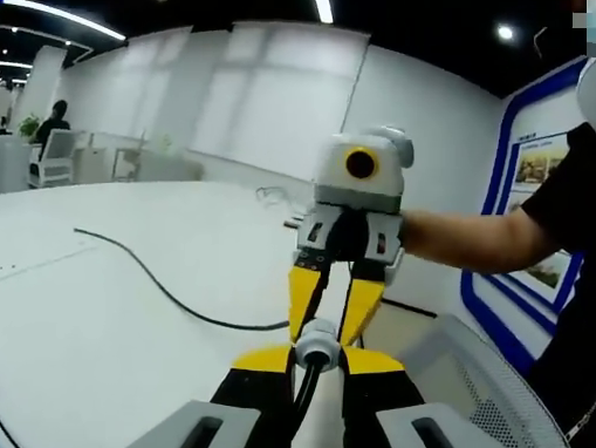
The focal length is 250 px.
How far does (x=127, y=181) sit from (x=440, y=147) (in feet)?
12.743

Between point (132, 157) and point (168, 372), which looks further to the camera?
point (132, 157)

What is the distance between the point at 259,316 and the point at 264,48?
3.109 meters

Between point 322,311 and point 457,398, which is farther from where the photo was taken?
point 322,311

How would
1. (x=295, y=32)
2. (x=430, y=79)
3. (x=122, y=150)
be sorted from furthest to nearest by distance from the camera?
(x=122, y=150) > (x=295, y=32) > (x=430, y=79)

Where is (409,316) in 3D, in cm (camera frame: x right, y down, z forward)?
(119.5, 99.1, 235.5)

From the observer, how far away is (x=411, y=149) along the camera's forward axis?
20.4cm

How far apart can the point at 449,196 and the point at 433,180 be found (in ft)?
0.802

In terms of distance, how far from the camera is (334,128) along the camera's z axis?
245.8 cm

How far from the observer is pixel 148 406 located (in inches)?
6.68

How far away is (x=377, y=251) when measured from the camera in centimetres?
17.9

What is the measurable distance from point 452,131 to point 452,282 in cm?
164.0

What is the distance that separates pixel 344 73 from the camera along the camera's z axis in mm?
2339

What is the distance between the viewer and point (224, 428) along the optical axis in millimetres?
46

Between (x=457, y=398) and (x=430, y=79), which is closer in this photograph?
(x=457, y=398)

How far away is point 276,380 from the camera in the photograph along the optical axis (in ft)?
0.251

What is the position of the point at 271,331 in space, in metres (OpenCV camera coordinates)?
(-0.046, 0.175, 0.378)

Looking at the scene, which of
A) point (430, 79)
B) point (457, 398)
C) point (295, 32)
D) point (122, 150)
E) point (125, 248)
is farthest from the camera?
point (122, 150)

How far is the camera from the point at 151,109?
289.0 cm

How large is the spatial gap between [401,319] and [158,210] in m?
2.357

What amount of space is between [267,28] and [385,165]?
10.939 ft

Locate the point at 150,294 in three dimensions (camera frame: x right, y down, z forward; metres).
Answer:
(-0.256, 0.117, 0.360)

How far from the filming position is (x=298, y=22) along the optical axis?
228.0 centimetres
